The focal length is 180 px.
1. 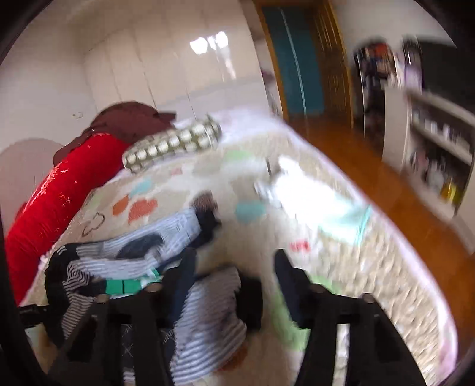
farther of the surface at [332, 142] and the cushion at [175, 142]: the surface at [332, 142]
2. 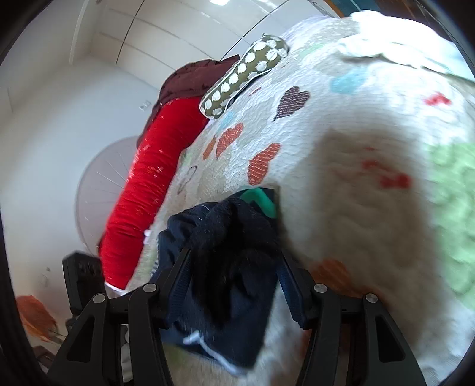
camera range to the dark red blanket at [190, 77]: 751mm
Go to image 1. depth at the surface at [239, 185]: 367mm
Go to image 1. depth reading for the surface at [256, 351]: 134mm
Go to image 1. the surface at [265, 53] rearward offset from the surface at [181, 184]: 1420mm
